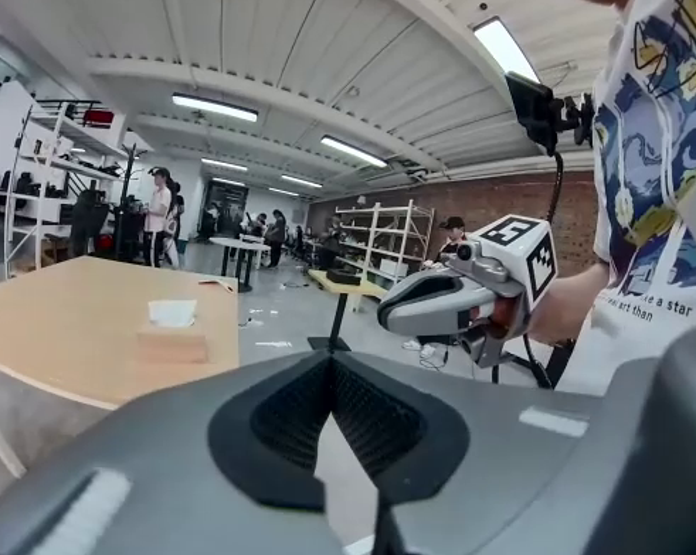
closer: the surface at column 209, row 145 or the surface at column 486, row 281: the surface at column 486, row 281
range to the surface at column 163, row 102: 199.8 cm
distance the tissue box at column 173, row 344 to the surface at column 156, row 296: 47.7 cm
